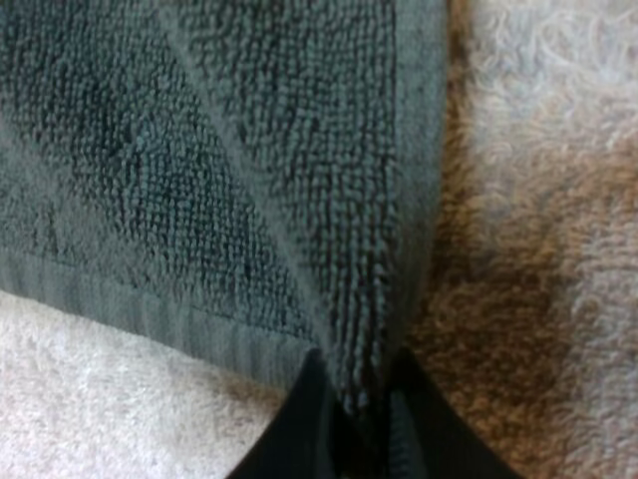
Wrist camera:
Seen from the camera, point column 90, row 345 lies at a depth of 17cm.
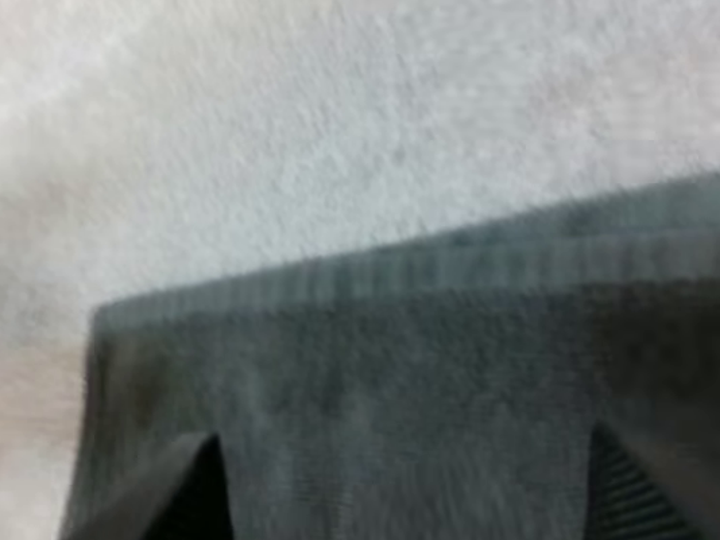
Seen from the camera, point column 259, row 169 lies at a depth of 32cm.
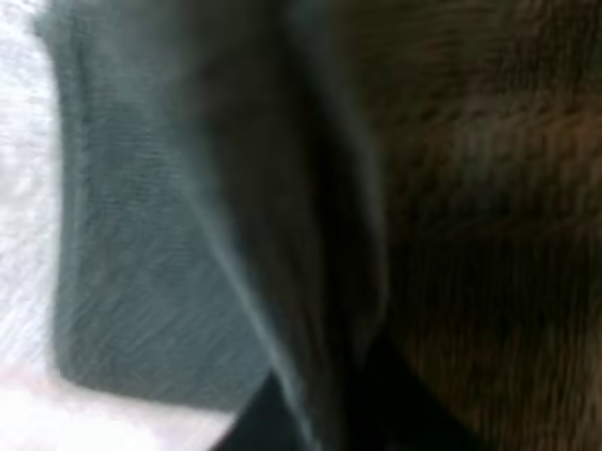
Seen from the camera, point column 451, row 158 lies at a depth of 14cm.
